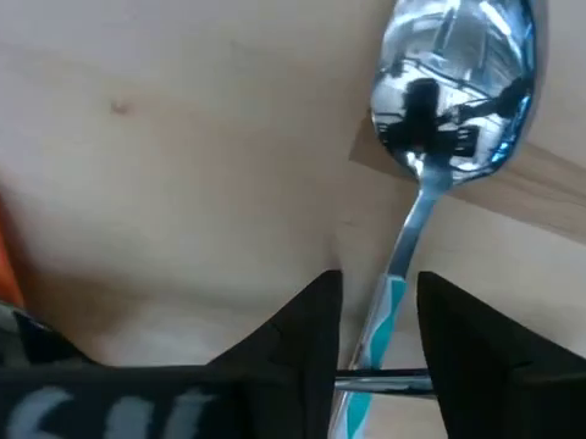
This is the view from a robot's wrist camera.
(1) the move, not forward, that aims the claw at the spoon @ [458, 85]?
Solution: right by 1.3 centimetres, up by 5.3 centimetres
